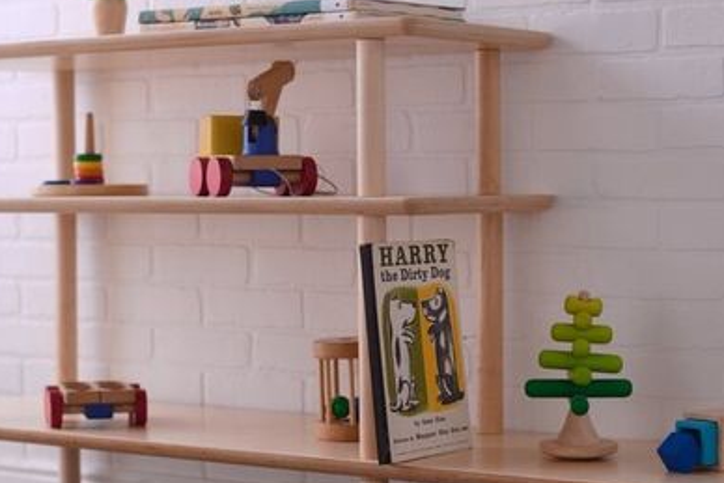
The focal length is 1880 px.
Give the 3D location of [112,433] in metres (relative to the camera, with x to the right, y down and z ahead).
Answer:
(-0.46, 0.36, 3.48)

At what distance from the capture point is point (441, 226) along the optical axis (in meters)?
3.56

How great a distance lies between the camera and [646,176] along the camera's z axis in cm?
331

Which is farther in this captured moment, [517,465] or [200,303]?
[200,303]

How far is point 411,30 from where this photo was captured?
3033 mm

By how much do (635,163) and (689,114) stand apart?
0.43 feet

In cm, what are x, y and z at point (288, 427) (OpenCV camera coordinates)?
(-14, 35, 353)

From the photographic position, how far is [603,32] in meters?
3.35

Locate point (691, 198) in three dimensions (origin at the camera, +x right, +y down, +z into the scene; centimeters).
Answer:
(57, -7, 326)

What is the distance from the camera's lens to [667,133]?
3284 millimetres

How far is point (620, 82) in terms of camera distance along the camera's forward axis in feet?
10.9

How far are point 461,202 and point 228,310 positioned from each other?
0.85 metres

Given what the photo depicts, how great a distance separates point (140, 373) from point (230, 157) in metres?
0.84

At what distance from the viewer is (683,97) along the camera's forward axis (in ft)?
10.7

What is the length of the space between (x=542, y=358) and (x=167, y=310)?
1.09m

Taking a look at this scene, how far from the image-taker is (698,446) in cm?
292

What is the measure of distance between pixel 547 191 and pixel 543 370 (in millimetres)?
329

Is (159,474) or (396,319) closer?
(396,319)

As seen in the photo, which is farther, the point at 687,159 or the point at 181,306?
the point at 181,306

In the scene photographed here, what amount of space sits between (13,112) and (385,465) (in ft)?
4.93

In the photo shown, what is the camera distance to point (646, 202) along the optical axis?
10.9ft
